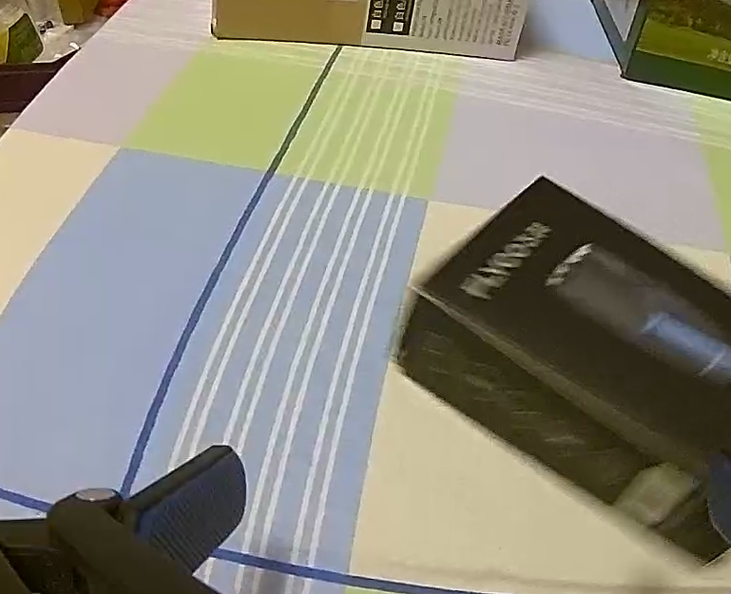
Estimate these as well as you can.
Please determine how far apart the spot at (71, 36) and the spot at (685, 533) are. Give it in cm. Number only.
Answer: 86.4
Distance from camera to the spot at (220, 80) minus distance to the spot at (685, 533): what is it in cm? Number only.
Answer: 16.2
What's the depth to the spot at (71, 36) in cm? Number only.
Answer: 80.0
Tell me the distance from the viewpoint to the spot at (112, 60). Give it in cm. Number only.
Answer: 36.8
Kindly provide the distance between the spot at (659, 119) and the spot at (112, 60). Give it in cm. Number only.
Answer: 31.6
Is the spot at (659, 119) at less than 20 centimetres from the camera? (yes/no)
Answer: no
Please verify whether the lens is less than 58 centimetres from the spot at (663, 31). (yes/no)
Answer: yes
What's the camera depth reading for the spot at (139, 82) in cm? Number only.
Answer: 35.5
